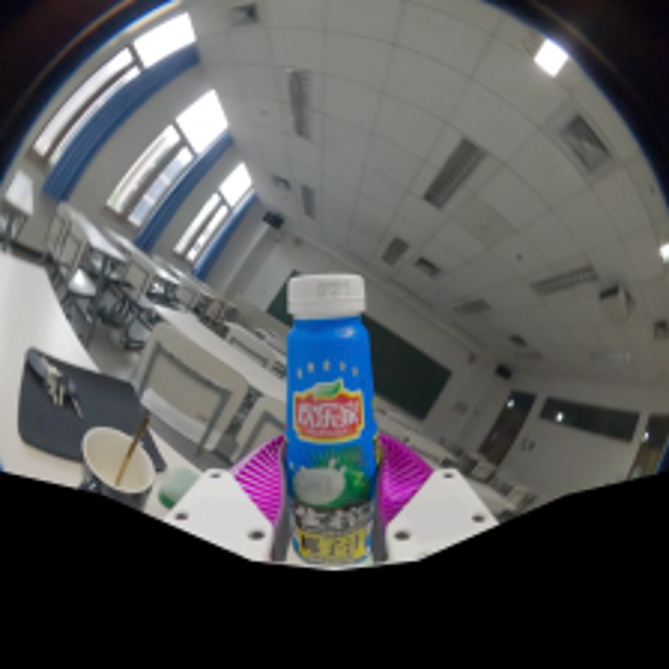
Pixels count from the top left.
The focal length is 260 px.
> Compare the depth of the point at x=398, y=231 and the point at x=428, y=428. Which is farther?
Probably the point at x=428, y=428.
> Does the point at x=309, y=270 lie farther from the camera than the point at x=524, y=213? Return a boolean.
True
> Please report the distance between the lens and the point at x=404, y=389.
I'd estimate 6.35 meters.
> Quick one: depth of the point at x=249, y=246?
About 5.97 meters from the camera.
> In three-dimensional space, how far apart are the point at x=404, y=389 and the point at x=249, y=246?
Looks like 5.28 meters.
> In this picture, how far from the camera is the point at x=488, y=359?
That's 6.41 meters.
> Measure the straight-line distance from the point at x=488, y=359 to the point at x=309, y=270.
About 5.46 meters.
